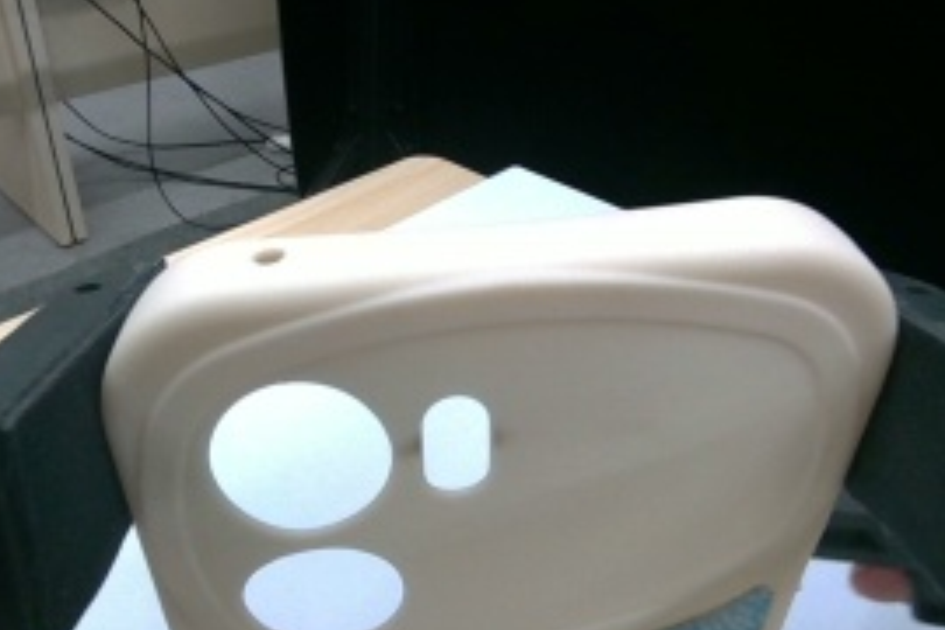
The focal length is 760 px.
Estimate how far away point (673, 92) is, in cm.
103.9
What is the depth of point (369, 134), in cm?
147.5
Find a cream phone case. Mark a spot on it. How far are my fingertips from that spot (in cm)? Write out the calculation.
Where the fingertips would meet: at (494, 289), depth ~ 11.2 cm
Cream phone case: at (414, 446), depth ~ 8.2 cm
Forward = object depth - fingertip depth = 8.2 - 11.2 = -3.0 cm
Right of the fingertips ~ -1.1 cm
Down from the fingertips ~ 1.5 cm
Total distance = sqrt(forward**2 + right**2 + down**2) = sqrt((-3.0)**2 + (-1.1)**2 + 1.5**2) = 3.5 cm
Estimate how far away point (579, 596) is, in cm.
9.2
